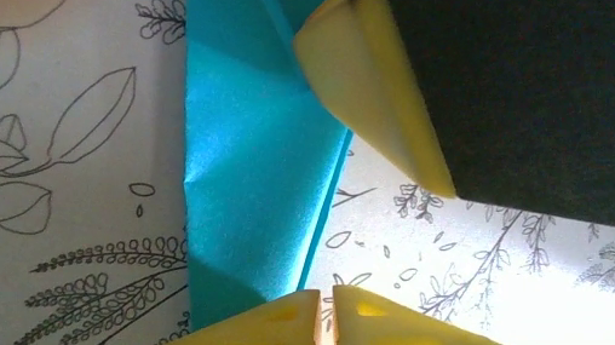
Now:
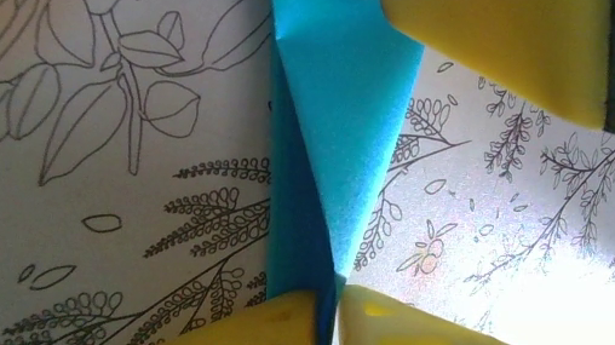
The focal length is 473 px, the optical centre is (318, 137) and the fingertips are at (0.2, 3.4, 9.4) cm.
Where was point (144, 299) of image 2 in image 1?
out of view
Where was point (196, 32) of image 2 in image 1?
[38, 130]
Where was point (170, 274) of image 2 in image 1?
out of view
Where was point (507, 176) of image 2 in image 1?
[426, 216]
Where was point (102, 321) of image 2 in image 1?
out of view
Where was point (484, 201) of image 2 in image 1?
[402, 246]
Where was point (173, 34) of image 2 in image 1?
[13, 136]
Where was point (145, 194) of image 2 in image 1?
[2, 293]
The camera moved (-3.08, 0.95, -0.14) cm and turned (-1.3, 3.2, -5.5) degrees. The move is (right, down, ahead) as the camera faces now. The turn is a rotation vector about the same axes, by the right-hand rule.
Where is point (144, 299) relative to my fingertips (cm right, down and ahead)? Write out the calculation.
Same point in image 1: out of view, so can't triangulate
Depth by eye: about 7.8 cm
Right of the camera = (x - centre x) * depth / focal length = (144 - 318) * 7.8 / 473 = -2.9 cm
Down from the camera = (y - centre y) * depth / focal length = (299 - 137) * 7.8 / 473 = 2.7 cm
From the fingertips = (right, down, depth) - fingertips = (-2.9, 2.7, 7.8) - (0.2, 3.4, 9.4) = (-3.1, -0.7, -1.6) cm
Would the fingertips close on that exact spot? maybe
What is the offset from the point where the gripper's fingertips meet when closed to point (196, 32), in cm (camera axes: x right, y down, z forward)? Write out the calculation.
Same point in image 1: (38, 130)
Lens distortion: small
Corrected for the turn = (38, 130) rotated by (1.3, -3.2, 5.5) degrees = (3, 90)
Parallax in x = 3 - 196 = -193 px
Pixels from centre = 3 - 318 = -315 px
Depth = (focal length * move right - pixels from centre * move ahead) / parallax = (473 * (-3.08) - (-315) * (-0.14)) / (-193) = (-1456.84 - 44.1) / (-193) = -1500.94 / (-193) = 7.8 cm
Right of the camera = (x - centre x) * depth / focal length = (196 - 318) * 7.8 / 473 = -2.0 cm
Down from the camera = (y - centre y) * depth / focal length = (32 - 137) * 7.8 / 473 = -1.7 cm
From the fingertips = (right, down, depth) - fingertips = (-2.0, -1.7, 7.8) - (0.2, 3.4, 9.4) = (-2.2, -5.1, -1.6) cm
Would the fingertips close on that exact spot? no
